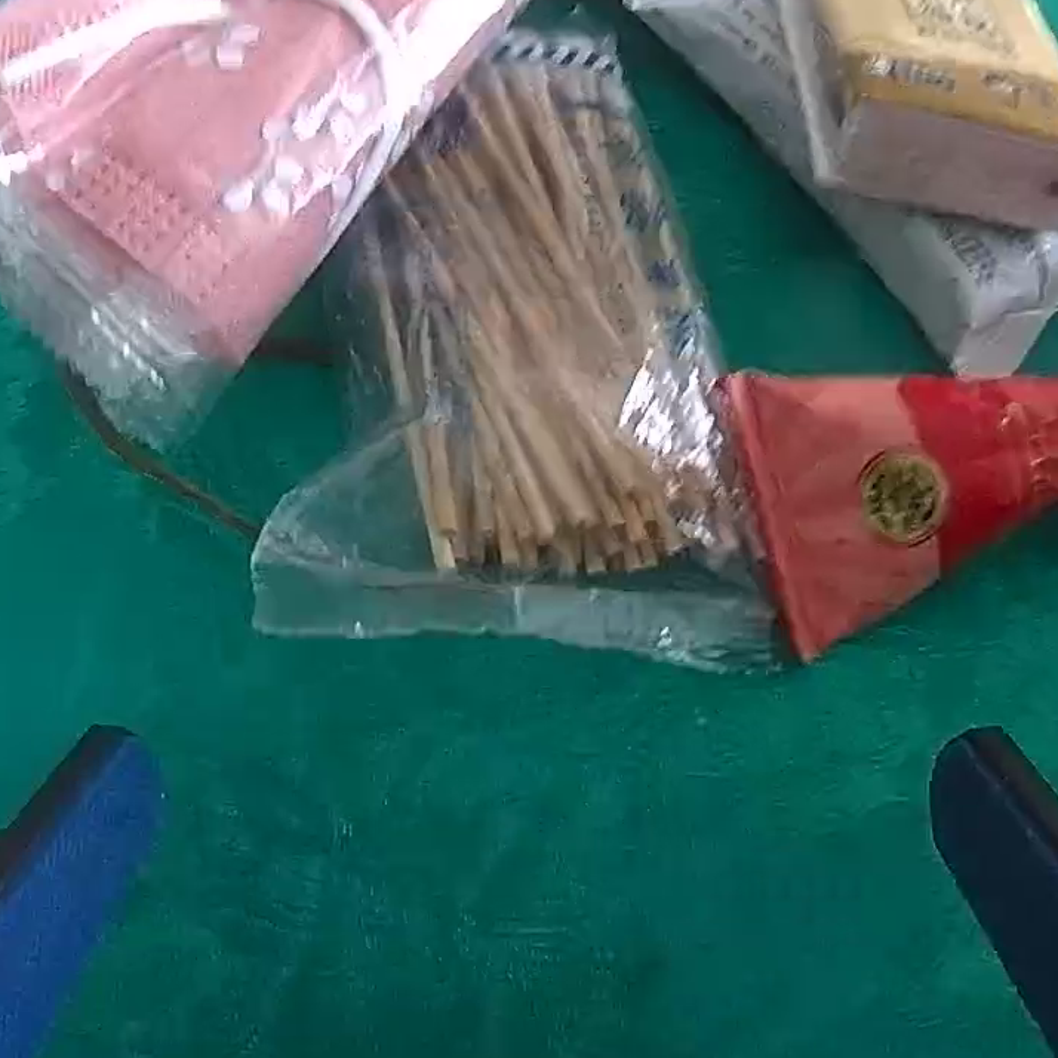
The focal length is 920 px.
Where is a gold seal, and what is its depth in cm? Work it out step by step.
Position in the image: (906, 497)
Edges: (903, 452), (903, 546)
Apparent span = 546 - 452 = 94 px
Physical span ≈ 1.4 cm
Depth = focal length * physical span / apparent span = 920 * 1.4 / 94 = 13.7 cm
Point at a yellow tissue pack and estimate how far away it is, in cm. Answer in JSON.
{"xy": [938, 62], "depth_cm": 14.4}
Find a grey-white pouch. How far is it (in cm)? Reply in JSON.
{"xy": [916, 230], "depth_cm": 16.5}
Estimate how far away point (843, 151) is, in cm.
15.1
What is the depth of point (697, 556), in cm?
13.2
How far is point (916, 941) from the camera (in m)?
0.114
